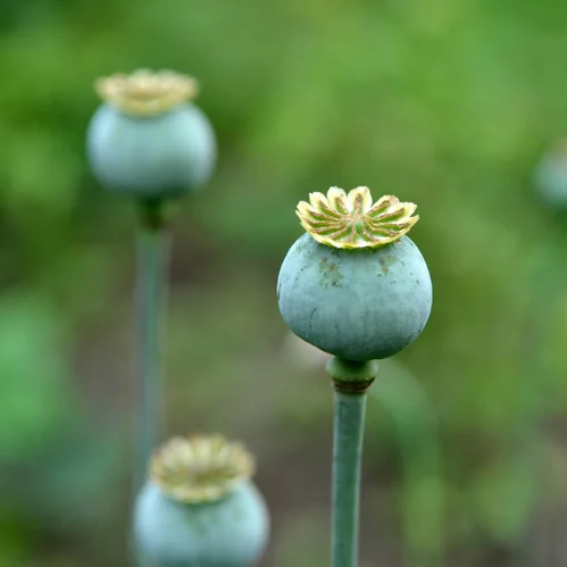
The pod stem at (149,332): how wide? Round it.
~1 cm.
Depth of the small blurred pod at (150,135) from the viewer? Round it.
~50 cm.
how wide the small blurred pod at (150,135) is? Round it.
~4 cm.
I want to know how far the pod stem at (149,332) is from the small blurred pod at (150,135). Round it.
~7 cm.
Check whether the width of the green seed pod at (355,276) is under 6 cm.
Yep.
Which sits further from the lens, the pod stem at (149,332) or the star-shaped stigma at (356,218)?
The pod stem.
